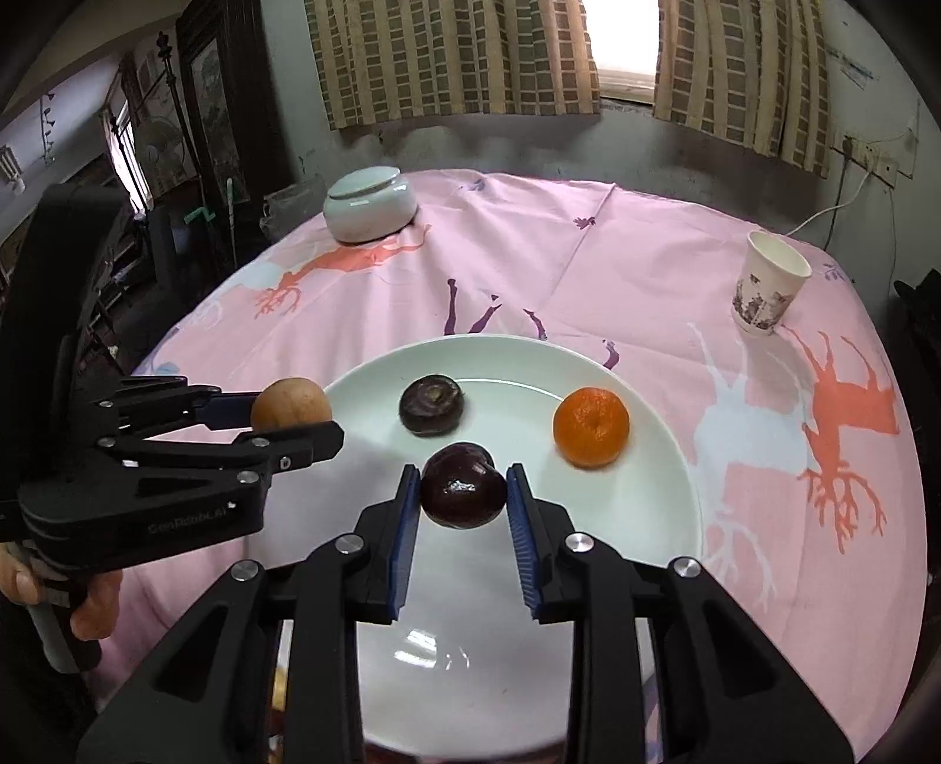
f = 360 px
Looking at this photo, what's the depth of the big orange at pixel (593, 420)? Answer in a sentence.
In camera coordinates, the big orange at pixel (593, 420) has a depth of 18.9 centimetres.
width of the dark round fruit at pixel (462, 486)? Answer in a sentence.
The dark round fruit at pixel (462, 486) is roughly 2.8 centimetres across.
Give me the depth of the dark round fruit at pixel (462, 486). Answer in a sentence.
Measured from the camera, the dark round fruit at pixel (462, 486) is 11.8 centimetres away.
